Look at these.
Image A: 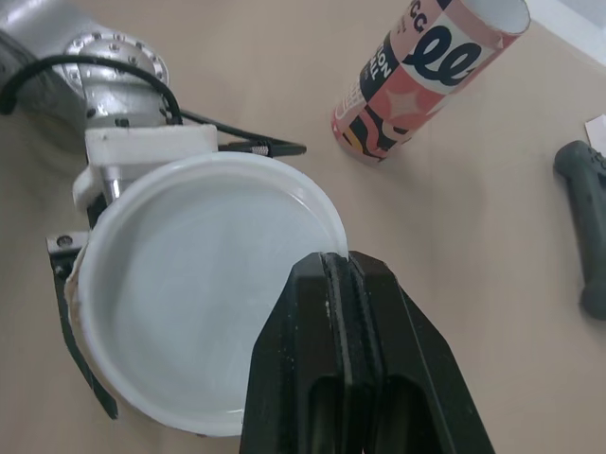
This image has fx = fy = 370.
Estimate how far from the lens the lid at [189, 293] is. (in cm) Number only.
9.9
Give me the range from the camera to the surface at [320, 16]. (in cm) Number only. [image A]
37.5
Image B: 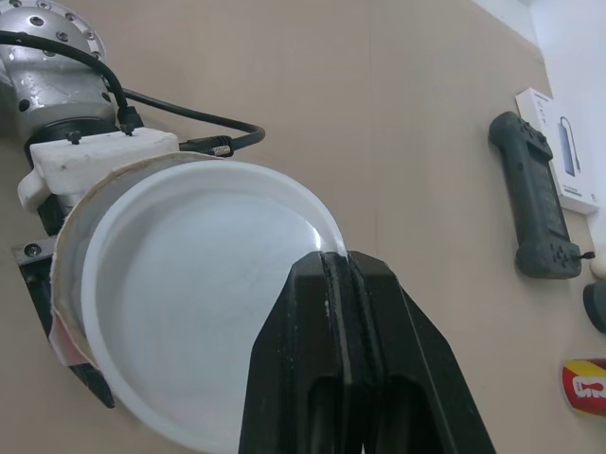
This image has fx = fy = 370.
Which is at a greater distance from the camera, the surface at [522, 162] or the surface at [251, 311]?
surface at [522, 162]
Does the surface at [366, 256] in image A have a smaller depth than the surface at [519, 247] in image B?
yes
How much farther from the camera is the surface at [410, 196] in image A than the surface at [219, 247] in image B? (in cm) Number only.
23.7
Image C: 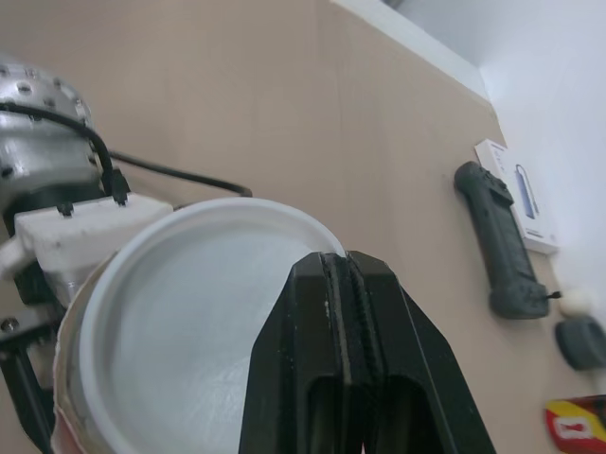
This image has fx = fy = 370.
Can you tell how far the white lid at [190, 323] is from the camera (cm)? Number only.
9.3
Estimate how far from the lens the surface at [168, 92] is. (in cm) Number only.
32.0
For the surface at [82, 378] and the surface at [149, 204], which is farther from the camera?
surface at [149, 204]
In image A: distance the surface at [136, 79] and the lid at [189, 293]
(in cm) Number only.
16.7
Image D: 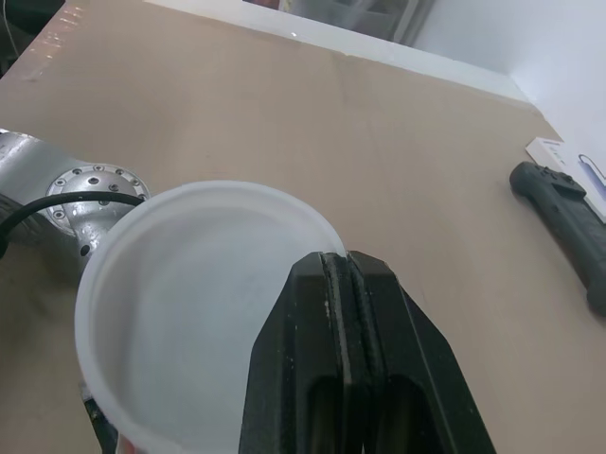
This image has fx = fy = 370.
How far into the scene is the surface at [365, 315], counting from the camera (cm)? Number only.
6.6
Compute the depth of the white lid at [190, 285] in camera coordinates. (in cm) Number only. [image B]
9.9
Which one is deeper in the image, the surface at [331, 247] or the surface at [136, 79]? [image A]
surface at [136, 79]
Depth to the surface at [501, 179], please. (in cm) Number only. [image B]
46.8
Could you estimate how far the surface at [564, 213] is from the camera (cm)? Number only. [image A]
43.2
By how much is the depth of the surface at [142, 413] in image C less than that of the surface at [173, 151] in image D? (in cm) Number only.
27.3
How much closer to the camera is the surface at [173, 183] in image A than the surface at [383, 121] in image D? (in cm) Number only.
40.8
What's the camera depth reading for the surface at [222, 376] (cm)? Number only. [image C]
9.1
